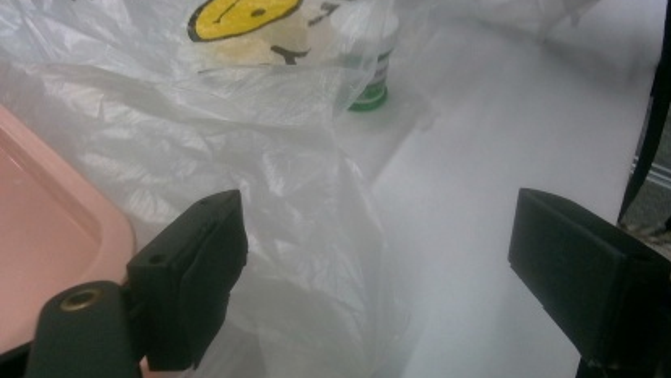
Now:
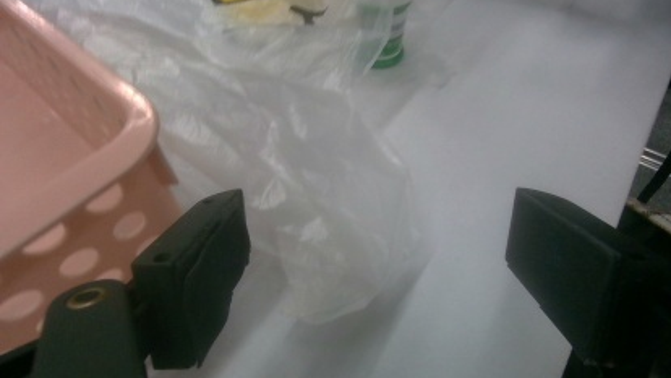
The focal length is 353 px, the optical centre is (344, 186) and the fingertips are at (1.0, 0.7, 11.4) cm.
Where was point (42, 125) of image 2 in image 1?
[14, 186]
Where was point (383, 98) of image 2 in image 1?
[368, 143]
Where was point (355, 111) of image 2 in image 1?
[341, 150]
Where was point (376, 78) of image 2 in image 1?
[360, 122]
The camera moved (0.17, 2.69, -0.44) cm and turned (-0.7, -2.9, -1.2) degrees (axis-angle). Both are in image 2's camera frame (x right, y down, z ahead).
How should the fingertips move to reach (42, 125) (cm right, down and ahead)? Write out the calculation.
Same point in image 1: (14, 186)
Lens distortion: small
Corrected for the turn = (14, 186) rotated by (0.7, 2.9, 1.2) degrees = (46, 175)
Shift in y = 175 − 125 = 50 px
Pixels from centre = 175 − 186 = -11 px
Depth = (focal length × move down − pixels from centre × move ahead) ÷ shift = (353 × 2.69 − (-11) × (-0.44)) ÷ 50 = (949.57 − 4.84) ÷ 50 = 944.73 ÷ 50 = 18.9 cm
Right of the camera = (x − centre x) × depth ÷ focal length = (42 − 344) × 18.9 ÷ 353 = -16.2 cm
Down from the camera = (y − centre y) × depth ÷ focal length = (125 − 186) × 18.9 ÷ 353 = -3.3 cm
Offset = (right, down, depth) − fingertips = (-16.2, -3.3, 18.9) − (1.0, 0.7, 11.4) = (-17.2, -4.0, 7.5) cm
If I closed now, would that point be between the fingertips? no
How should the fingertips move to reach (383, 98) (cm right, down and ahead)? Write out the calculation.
Same point in image 1: (368, 143)
Lens distortion: small
Corrected for the turn = (368, 143) rotated by (0.7, 2.9, 1.2) degrees = (387, 139)
Shift in y = 139 − 98 = 41 px
Pixels from centre = 139 − 186 = -47 px
Depth = (focal length × move down − pixels from centre × move ahead) ÷ shift = (353 × 2.69 − (-47) × (-0.44)) ÷ 41 = (949.57 − 20.68) ÷ 41 = 928.89 ÷ 41 = 22.7 cm
Right of the camera = (x − centre x) × depth ÷ focal length = (383 − 344) × 22.7 ÷ 353 = 2.5 cm
Down from the camera = (y − centre y) × depth ÷ focal length = (98 − 186) × 22.7 ÷ 353 = -5.7 cm
Offset = (right, down, depth) − fingertips = (2.5, -5.7, 22.7) − (1.0, 0.7, 11.4) = (1.5, -6.4, 11.3) cm
If I closed now, would that point be between the fingertips? no
